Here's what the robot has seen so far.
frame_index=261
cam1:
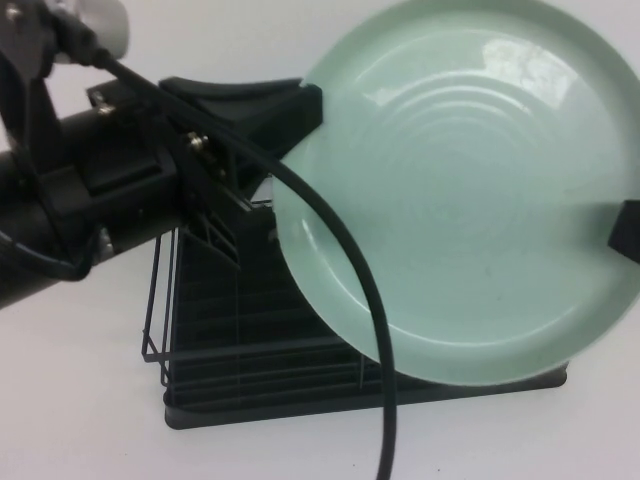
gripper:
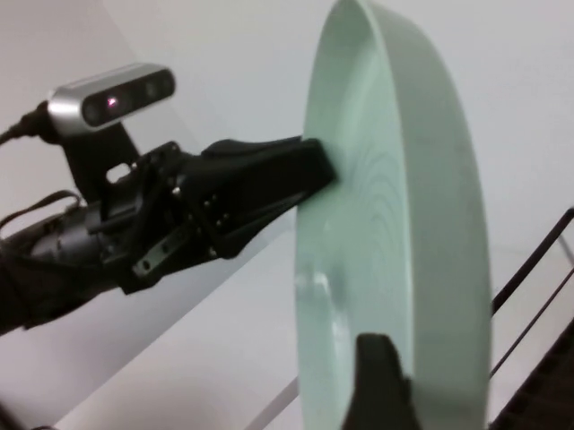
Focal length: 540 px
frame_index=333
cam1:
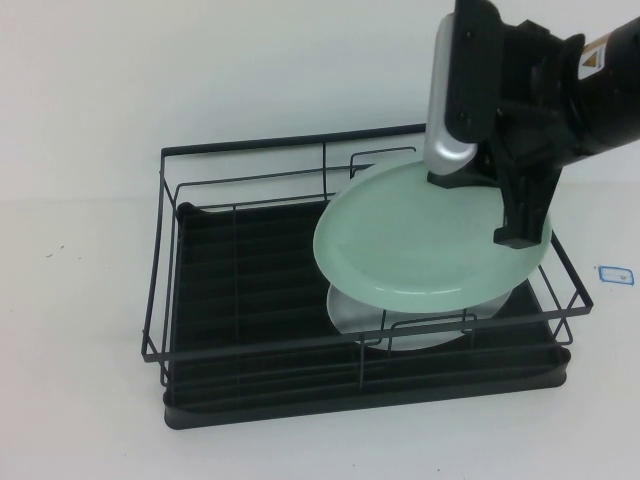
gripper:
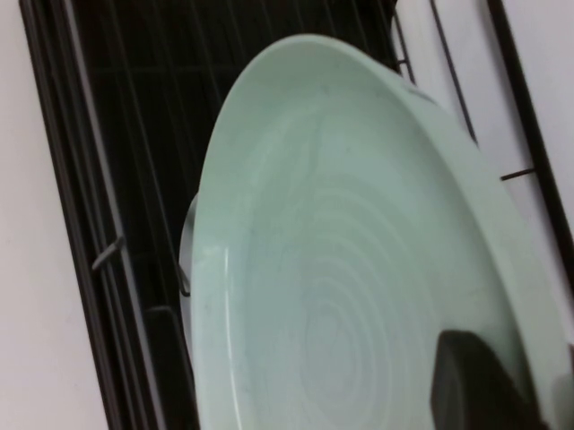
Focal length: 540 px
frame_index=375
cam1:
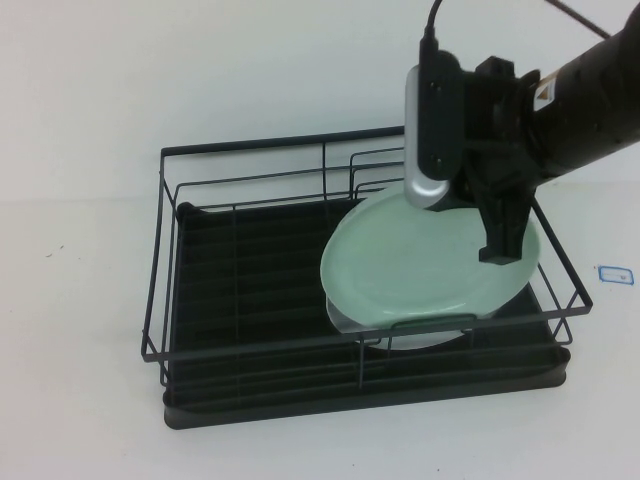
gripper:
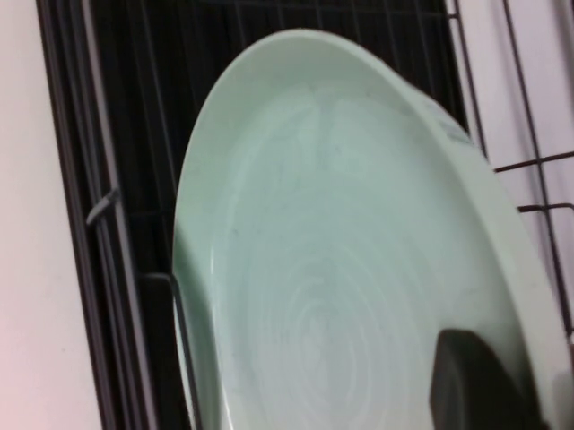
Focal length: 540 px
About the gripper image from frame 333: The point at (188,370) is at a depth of 33.9 centimeters.
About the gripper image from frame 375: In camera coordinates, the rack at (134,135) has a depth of 30.1 centimeters.
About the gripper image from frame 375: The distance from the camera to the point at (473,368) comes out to 9.7 centimeters.
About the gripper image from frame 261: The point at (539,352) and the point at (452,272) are 55.3 centimeters apart.
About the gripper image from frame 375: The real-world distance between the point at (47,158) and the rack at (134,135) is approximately 5.0 centimeters.
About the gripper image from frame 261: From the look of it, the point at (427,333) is 11.2 centimeters from the camera.
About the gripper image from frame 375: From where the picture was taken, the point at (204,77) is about 32.3 centimeters away.
